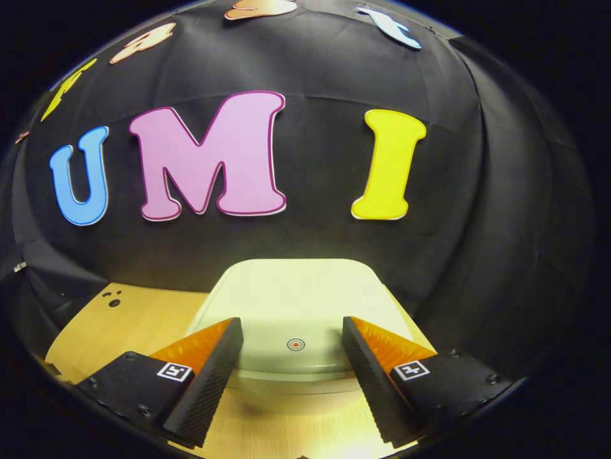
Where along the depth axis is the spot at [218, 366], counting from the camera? 8.0 cm
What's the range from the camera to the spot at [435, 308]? 59.8 cm
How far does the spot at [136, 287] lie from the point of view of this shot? 56.7 cm
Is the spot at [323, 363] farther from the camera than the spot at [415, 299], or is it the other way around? The spot at [415, 299]
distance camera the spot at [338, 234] 48.2 cm
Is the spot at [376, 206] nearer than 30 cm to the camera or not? No
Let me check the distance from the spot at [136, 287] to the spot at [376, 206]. 89.2 cm
